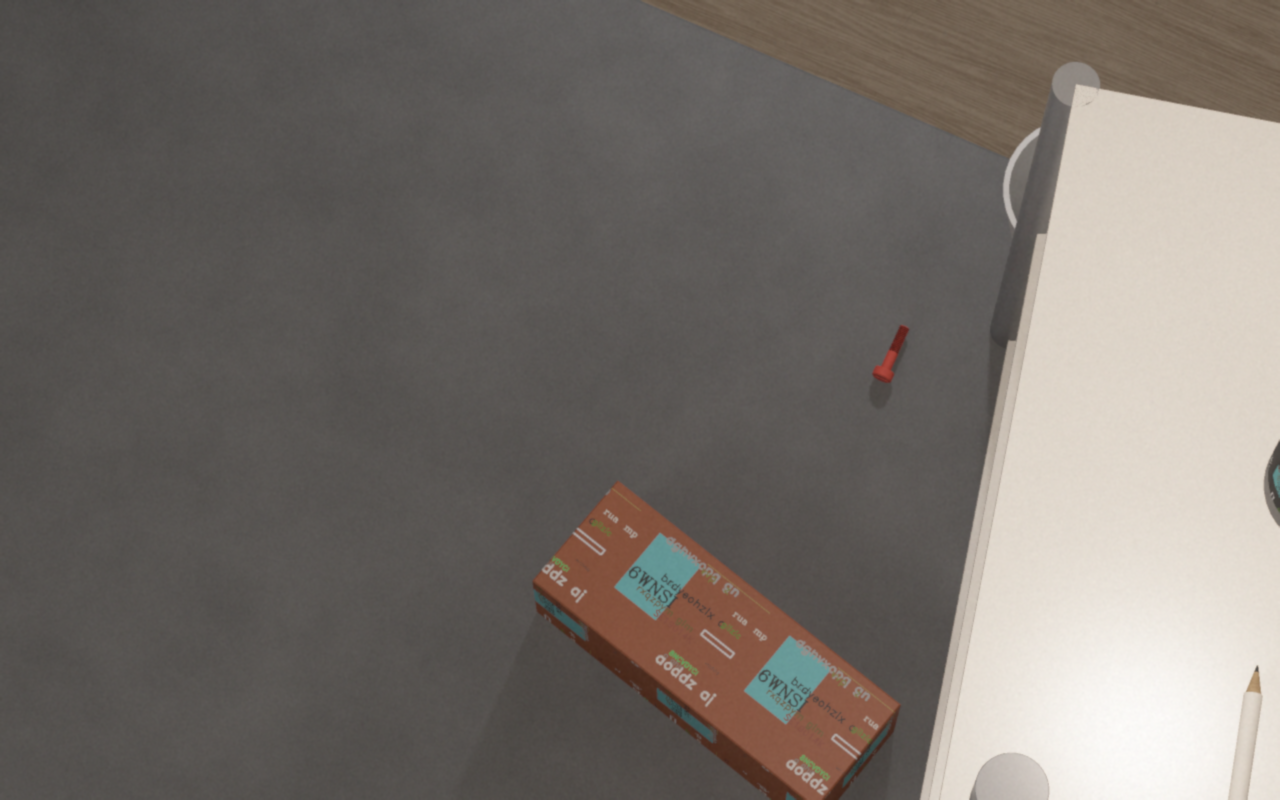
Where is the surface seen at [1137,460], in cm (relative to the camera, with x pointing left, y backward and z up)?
(-22.1, -181.0, -2.7)

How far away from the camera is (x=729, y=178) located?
7.393ft

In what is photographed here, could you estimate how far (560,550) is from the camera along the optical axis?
2121mm

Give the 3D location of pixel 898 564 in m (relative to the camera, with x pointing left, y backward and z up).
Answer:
(-0.139, -2.192, -0.088)

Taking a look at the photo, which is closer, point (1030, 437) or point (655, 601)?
point (1030, 437)

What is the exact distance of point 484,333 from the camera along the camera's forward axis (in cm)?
223.0

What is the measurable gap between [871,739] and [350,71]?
19.21 inches

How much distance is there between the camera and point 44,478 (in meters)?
2.21

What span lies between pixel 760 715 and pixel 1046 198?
31.5 centimetres

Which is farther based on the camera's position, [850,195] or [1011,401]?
[850,195]

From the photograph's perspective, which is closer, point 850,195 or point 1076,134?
point 1076,134

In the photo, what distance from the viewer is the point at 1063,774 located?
1.77 m

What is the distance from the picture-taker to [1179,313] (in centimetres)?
182.9

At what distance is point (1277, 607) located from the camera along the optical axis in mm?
1791

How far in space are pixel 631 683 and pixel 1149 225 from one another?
0.46 metres

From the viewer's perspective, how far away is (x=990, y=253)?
7.349 ft

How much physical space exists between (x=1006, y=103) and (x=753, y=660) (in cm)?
105.9
